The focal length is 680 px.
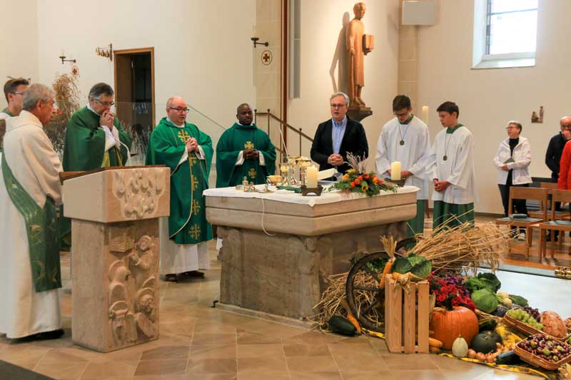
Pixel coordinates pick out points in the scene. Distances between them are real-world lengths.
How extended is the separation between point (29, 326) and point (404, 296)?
251 cm

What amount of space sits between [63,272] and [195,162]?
6.05ft

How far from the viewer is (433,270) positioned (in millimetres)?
5145

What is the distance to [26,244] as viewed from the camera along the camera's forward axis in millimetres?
4508

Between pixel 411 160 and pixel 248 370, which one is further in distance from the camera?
pixel 411 160

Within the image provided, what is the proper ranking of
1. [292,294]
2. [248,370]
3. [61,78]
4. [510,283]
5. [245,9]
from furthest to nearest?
[61,78] > [245,9] > [510,283] > [292,294] > [248,370]

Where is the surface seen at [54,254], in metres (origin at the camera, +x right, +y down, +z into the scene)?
(-1.58, 0.44, 4.64)

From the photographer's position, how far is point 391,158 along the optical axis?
7418 mm

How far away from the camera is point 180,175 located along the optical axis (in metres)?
6.57

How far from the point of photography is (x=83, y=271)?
14.5 feet

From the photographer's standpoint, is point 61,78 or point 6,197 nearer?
point 6,197

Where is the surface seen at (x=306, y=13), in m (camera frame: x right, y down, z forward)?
(0.30, -2.55, 9.77)

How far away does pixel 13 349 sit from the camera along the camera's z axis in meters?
4.46

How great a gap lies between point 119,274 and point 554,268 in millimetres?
5079

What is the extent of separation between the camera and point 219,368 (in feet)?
13.5

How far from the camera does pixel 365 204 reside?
5.18 meters

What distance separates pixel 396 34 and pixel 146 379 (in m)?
10.2

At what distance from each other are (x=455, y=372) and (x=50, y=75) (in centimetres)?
1055

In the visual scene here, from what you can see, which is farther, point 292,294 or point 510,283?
point 510,283

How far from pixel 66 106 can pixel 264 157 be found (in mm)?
3649

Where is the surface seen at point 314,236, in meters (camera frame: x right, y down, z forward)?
(0.21, 0.33, 4.87)

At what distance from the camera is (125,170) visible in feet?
14.1

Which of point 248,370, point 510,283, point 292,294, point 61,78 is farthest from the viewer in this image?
point 61,78
